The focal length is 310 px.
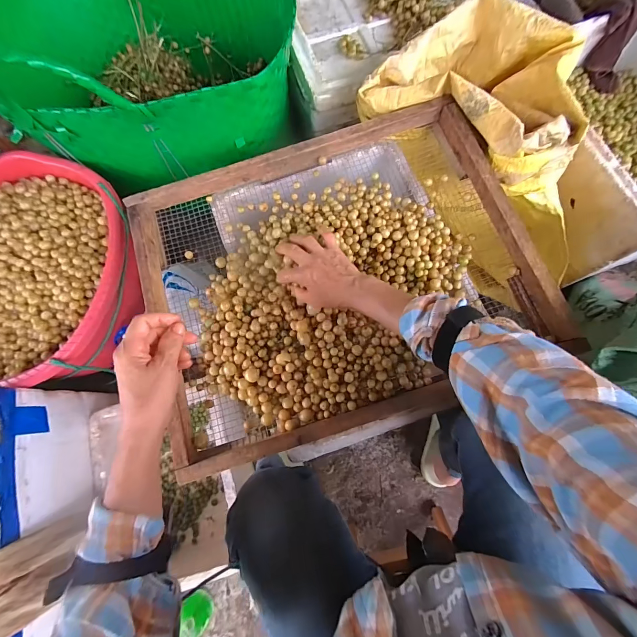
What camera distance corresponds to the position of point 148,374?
0.30 m

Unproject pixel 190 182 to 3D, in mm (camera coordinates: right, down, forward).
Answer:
(-215, -227, 522)

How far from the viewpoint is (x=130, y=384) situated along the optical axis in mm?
297

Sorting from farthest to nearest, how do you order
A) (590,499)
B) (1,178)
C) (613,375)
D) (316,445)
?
(1,178) > (316,445) > (613,375) > (590,499)

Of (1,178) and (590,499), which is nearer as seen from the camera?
(590,499)

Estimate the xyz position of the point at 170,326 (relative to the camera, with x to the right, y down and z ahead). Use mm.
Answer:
(-163, 9, 342)

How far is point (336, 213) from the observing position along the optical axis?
50.6 centimetres

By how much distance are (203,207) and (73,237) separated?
275 mm

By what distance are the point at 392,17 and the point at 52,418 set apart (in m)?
1.06

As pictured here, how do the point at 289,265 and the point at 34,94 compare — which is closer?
the point at 289,265

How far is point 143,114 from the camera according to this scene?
1.690 ft

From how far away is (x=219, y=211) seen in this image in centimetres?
56.8

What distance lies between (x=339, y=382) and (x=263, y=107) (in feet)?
1.64

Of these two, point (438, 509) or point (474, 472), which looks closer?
point (474, 472)

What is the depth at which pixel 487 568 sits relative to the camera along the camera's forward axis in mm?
242

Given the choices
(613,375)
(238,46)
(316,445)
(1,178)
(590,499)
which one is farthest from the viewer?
(238,46)

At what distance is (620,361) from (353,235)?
1.193ft

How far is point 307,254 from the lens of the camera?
443 millimetres

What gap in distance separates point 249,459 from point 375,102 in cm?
61.1

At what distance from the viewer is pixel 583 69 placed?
747 mm

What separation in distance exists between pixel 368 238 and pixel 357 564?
43.1cm

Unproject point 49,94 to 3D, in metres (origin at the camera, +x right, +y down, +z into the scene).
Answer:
(-0.588, -0.489, 0.682)

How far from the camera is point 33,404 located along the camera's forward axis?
20.17 inches
